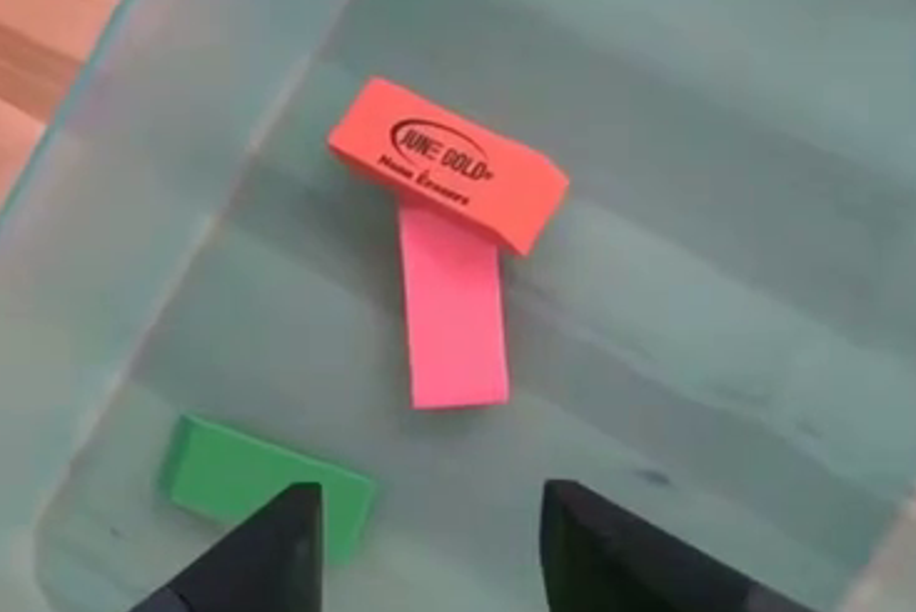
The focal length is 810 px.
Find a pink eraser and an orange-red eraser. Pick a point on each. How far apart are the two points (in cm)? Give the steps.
Pink eraser: pixel (453, 253), depth ≈ 17.9 cm
Orange-red eraser: pixel (458, 166), depth ≈ 17.4 cm
Gap in the image plane ≈ 1.8 cm
Depth gap = 17.9 - 17.4 = 0.5 cm
Straight-line distance = √(gap in the image plane² + depth gap²) = √(1.8² + 0.5²) = 1.9 cm
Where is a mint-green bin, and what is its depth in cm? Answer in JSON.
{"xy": [829, 288], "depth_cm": 18.0}
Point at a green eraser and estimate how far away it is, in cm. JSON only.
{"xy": [230, 470], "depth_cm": 18.4}
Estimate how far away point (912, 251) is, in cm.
17.8
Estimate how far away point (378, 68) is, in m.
0.19
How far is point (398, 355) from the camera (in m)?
0.19
